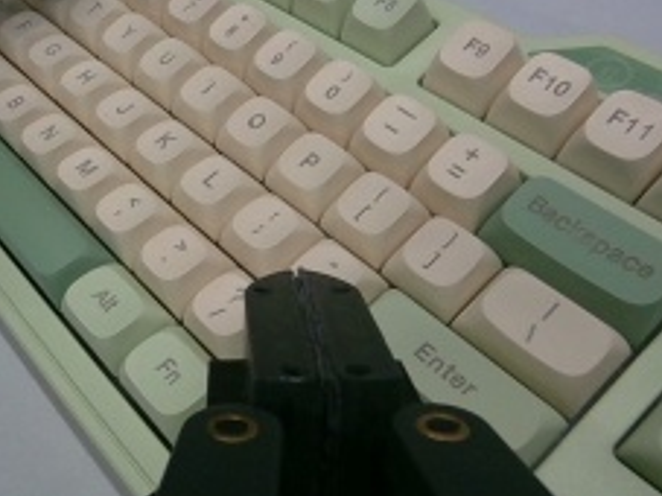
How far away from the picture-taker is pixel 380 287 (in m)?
0.13

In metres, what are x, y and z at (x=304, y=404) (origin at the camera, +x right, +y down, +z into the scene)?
(-0.003, 0.019, 0.075)

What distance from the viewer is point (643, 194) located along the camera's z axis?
0.14 metres

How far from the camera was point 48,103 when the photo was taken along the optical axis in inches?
6.78

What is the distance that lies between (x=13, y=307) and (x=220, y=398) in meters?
0.09

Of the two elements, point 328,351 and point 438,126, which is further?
point 438,126

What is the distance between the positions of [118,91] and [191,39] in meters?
0.03

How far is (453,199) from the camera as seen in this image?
0.14 metres

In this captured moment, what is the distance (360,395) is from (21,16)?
180 mm

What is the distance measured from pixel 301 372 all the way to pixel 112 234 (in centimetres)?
8.3

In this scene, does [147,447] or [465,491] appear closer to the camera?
[465,491]

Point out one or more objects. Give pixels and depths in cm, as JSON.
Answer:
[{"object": "Backspace key", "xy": [590, 258], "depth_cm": 12.7}, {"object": "Enter key", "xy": [447, 357], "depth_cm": 12.1}]

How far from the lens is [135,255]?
14.1 centimetres

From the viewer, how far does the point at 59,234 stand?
0.475 feet

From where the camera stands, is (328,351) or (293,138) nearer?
(328,351)

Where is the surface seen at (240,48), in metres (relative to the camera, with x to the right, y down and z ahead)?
(-0.024, -0.053, 0.169)

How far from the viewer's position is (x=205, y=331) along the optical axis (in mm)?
127

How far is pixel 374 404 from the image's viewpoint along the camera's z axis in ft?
0.25
